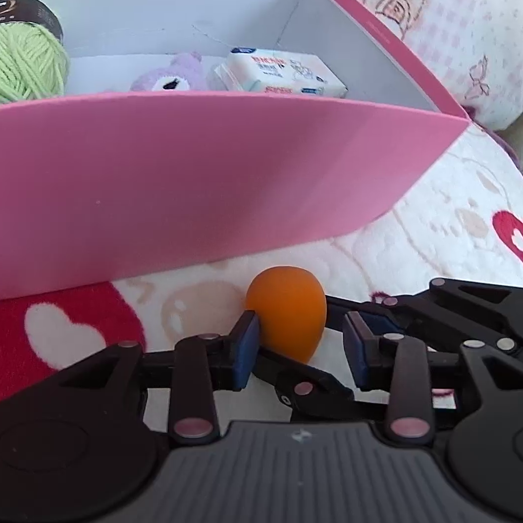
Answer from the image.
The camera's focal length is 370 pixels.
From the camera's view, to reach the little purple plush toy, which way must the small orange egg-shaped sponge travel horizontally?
Left.
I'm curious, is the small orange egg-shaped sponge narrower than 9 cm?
Yes.
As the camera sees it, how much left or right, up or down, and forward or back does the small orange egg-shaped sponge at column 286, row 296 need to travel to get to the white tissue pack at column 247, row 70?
2.7 cm left; 13.0 cm up; 6.1 cm forward.
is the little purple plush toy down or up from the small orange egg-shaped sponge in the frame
Up.
